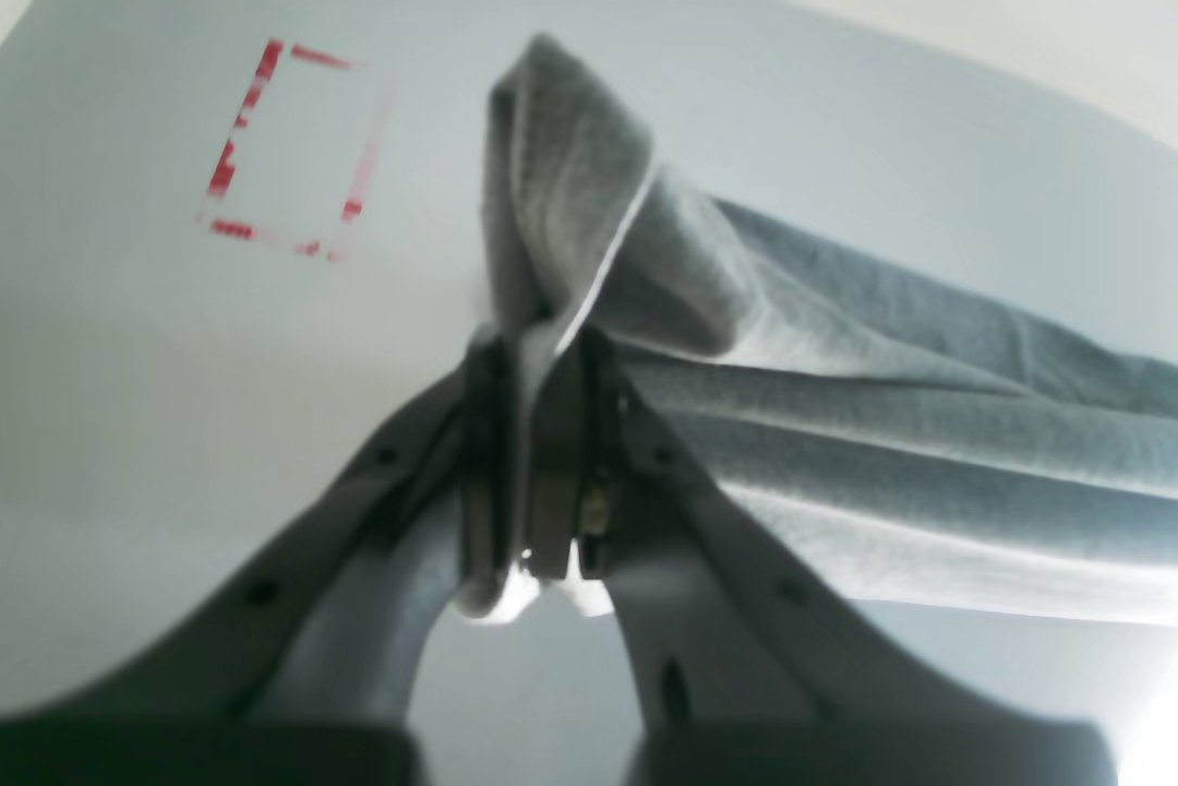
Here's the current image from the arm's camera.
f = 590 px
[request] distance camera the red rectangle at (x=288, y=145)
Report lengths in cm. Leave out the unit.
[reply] 35.9
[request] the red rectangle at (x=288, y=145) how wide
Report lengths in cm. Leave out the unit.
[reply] 9.1
